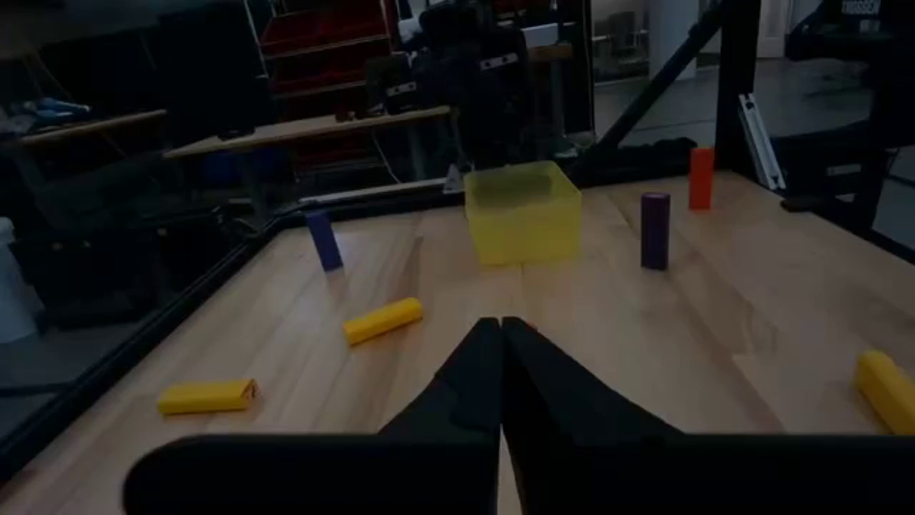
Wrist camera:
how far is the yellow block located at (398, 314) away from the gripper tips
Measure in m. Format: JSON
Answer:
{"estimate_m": 0.337}
